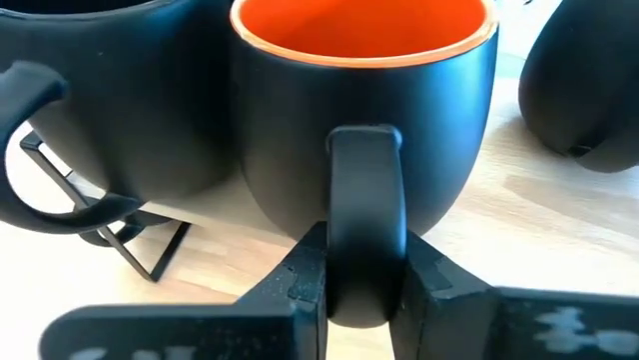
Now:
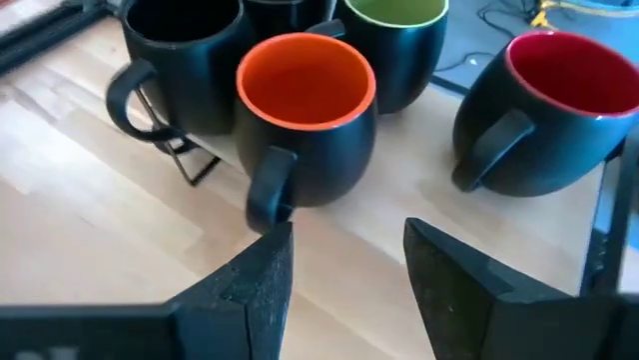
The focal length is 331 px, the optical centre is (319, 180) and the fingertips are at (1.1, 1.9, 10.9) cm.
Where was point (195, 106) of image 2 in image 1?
[154, 143]
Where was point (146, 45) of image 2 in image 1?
[25, 27]
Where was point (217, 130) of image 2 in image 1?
[201, 180]
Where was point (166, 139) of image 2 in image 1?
[101, 221]
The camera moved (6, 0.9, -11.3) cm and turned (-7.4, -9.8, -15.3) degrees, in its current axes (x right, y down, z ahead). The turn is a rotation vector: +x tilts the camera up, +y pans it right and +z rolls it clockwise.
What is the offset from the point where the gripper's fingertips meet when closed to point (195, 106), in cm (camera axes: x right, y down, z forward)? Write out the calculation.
In image 1: (154, 143)
Lens distortion: small
Corrected for the turn = (154, 143) rotated by (7.4, 9.8, 15.3) degrees = (236, 69)
Disparity in x = 236 - 195 = 41 px
Pixels from centre = 236 - 319 = -83 px
Depth = (focal length × move right - pixels from centre × move ahead) / disparity = (331 × 6 - (-83) × (-11.3)) / 41 = (1986 - 937.9) / 41 = 1048.1 / 41 = 25.6 cm
Right of the camera = (x - centre x) × depth / focal length = (195 - 319) × 25.6 / 331 = -9.6 cm
Down from the camera = (y - centre y) × depth / focal length = (106 - 180) × 25.6 / 331 = -5.7 cm
Offset = (right, down, depth) - fingertips = (-9.6, -5.7, 25.6) - (1.1, 1.9, 10.9) = (-10.7, -7.6, 14.7) cm
Would closing now pinch that exact spot? no
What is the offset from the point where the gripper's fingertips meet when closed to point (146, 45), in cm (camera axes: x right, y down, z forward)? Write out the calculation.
In image 1: (25, 27)
Lens distortion: small
Corrected for the turn = (25, 27) rotated by (7.4, 9.8, 15.3) degrees = (146, -70)
Disparity in y = -70 - 45 = -115 px
Pixels from centre = -70 - 180 = -250 px
Depth = (focal length × move down - pixels from centre × move ahead) / disparity = (331 × 0.9 - (-250) × (-11.3)) / (-115) = (297.9 - 2825) / (-115) = -2527.1 / (-115) = 22.0 cm
Right of the camera ≈ -11.7 cm
Down from the camera ≈ -9.0 cm
Offset = (right, down, depth) - fingertips = (-11.7, -9.0, 22.0) - (1.1, 1.9, 10.9) = (-12.8, -10.9, 11.1) cm
Would closing now pinch that exact spot? no
